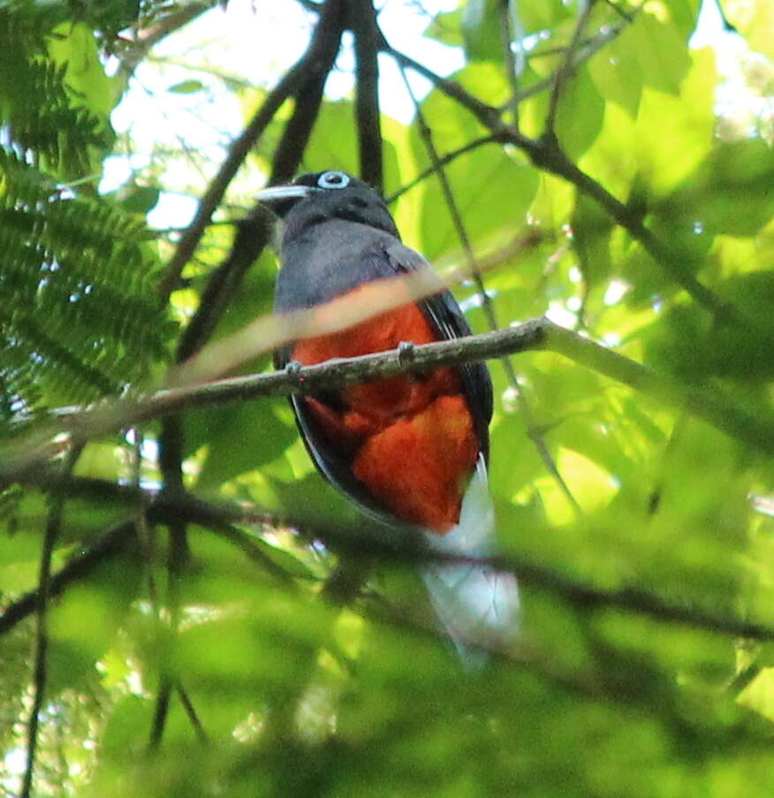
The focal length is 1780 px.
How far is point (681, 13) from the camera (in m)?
0.918
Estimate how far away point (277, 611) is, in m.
0.492
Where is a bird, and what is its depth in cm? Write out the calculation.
Pixel: (400, 414)
Endpoints: (308, 173), (485, 657)
Apparent size = √((485 - 308)² + (657 - 173)²) = 515 px
Physical size ≈ 27.7 cm
Depth = focal length × physical size / apparent size = 1780 × 27.7 / 515 = 95.7 cm
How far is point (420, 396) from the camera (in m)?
0.970
